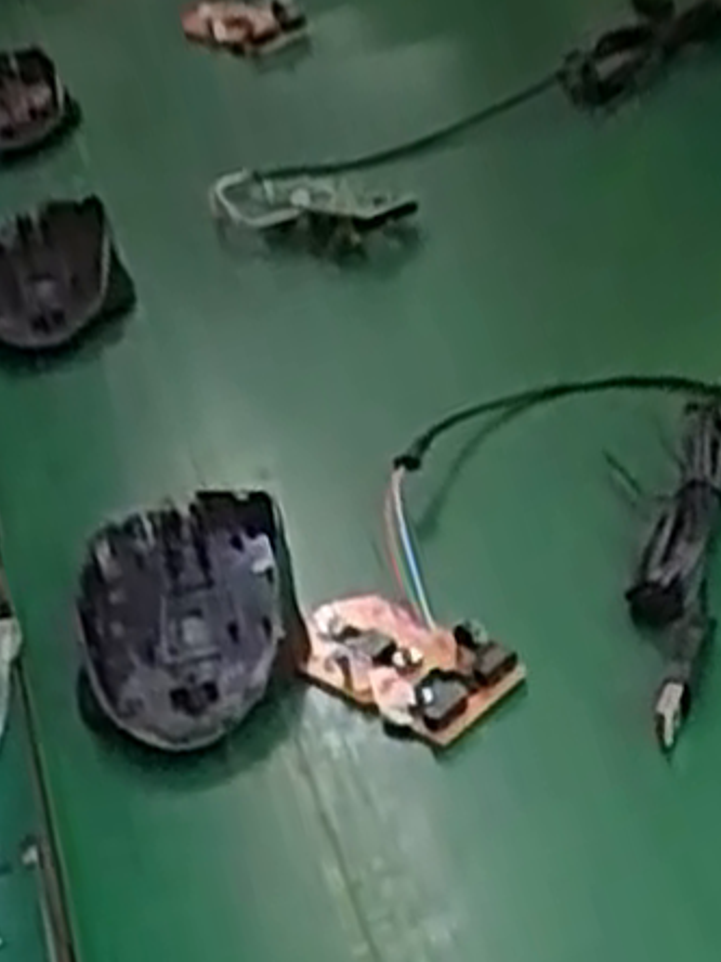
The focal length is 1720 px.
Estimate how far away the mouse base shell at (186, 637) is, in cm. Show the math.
Endpoints: (200, 490), (200, 752)
Real size ~ 7.8 cm
Apparent size = 752 - 490 = 262 px
Distance from the camera = focal length * real size / apparent size = 1720 * 7.8 / 262 = 51.2 cm
